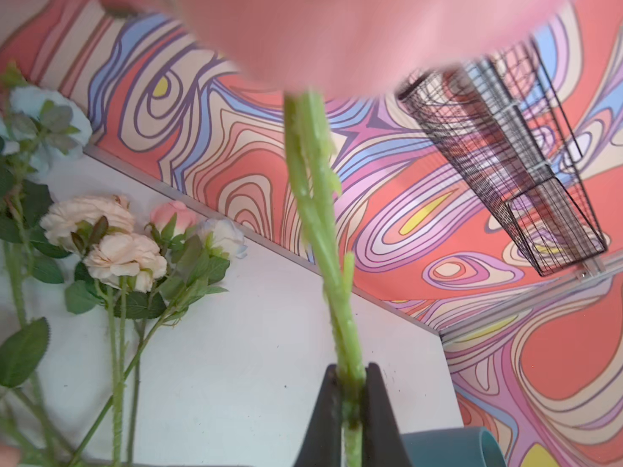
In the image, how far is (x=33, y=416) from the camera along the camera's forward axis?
291 millimetres

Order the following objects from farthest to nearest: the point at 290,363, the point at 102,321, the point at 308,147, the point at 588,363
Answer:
the point at 588,363 > the point at 290,363 > the point at 102,321 > the point at 308,147

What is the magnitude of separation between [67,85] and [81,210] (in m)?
0.199

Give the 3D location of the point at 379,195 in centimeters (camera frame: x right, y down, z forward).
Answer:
(13.6, -7.0, 53.7)

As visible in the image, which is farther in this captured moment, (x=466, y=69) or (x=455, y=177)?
(x=455, y=177)

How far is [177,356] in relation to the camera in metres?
0.385

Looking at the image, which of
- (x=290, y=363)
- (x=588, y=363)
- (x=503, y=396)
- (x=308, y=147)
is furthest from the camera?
(x=503, y=396)

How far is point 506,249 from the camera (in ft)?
2.059

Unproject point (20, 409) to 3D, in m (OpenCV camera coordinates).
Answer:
(-0.250, 0.143, 0.289)

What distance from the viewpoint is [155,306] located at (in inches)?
15.00

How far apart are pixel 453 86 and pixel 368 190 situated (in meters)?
0.215

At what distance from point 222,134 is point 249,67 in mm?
430

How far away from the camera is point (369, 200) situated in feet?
1.791

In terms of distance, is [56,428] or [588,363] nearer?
[56,428]

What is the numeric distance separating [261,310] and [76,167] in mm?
317

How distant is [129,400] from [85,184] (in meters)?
0.265

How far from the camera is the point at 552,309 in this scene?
686 millimetres

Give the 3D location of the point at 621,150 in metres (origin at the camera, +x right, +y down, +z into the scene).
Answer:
(0.561, -0.140, 0.441)

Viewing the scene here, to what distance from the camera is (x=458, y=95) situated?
0.393m

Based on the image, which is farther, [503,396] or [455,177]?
[503,396]

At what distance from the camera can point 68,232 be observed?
13.20 inches

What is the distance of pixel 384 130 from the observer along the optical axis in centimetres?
44.6

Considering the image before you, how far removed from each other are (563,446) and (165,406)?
793 mm
